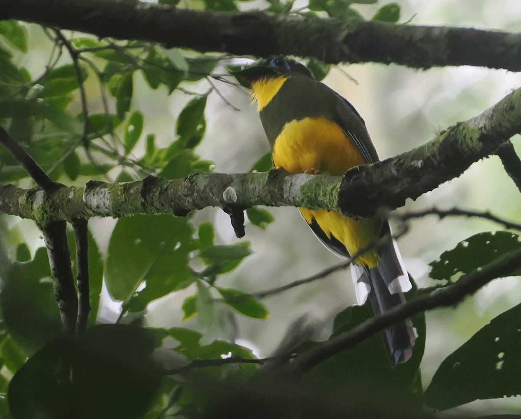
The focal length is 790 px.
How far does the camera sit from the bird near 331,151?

Maybe 63.2 centimeters.

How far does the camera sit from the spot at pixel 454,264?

Maybe 43.6 centimeters.

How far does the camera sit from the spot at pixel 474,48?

Maybe 46.4 centimeters.

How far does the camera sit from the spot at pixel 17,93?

Maybe 61.7 centimeters.

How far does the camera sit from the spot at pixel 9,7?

Maybe 50.2 centimeters.

